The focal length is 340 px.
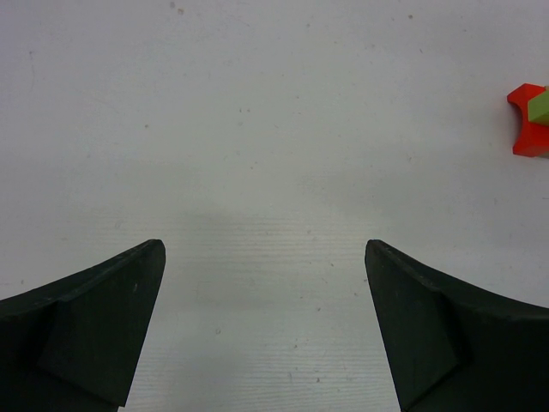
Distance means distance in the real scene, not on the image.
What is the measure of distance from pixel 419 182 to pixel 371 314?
0.14 metres

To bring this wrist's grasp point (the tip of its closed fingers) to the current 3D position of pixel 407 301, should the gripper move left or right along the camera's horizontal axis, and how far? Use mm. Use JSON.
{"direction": "right", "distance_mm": 47}

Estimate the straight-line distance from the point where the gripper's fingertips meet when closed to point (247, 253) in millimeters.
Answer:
140

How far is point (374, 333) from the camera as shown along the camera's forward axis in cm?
28.9

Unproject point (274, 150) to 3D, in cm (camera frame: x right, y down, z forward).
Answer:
(-0.6, -5.5, 31.5)

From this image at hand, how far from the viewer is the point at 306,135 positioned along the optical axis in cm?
32.6

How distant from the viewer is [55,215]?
26.5cm

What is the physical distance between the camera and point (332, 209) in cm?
31.1

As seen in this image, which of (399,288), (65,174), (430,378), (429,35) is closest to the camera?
(430,378)

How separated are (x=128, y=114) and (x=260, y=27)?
0.538ft

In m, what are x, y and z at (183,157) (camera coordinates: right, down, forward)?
(-0.086, -0.046, 0.297)

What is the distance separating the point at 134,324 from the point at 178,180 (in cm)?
18.7

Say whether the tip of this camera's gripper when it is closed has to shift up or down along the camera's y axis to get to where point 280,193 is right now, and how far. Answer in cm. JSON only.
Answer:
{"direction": "up", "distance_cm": 3.8}

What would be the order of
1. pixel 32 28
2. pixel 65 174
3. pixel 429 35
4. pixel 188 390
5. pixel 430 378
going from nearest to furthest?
pixel 430 378 < pixel 188 390 < pixel 65 174 < pixel 32 28 < pixel 429 35

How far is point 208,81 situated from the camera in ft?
1.05

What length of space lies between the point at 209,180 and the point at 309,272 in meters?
0.12

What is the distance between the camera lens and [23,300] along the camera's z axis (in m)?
0.08

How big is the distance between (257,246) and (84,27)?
262mm

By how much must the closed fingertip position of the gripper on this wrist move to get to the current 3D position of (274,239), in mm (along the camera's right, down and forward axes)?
(4, 2, 146)

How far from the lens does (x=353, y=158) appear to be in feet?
1.08

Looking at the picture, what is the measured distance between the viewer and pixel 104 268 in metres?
0.11

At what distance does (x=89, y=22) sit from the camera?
31.3cm

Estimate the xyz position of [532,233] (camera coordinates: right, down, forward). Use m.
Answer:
(0.265, 0.025, 0.347)

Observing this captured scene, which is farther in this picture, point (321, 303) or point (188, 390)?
point (321, 303)

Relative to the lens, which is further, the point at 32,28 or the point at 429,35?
the point at 429,35

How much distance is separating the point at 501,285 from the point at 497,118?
0.622 ft

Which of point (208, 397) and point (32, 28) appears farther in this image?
point (32, 28)
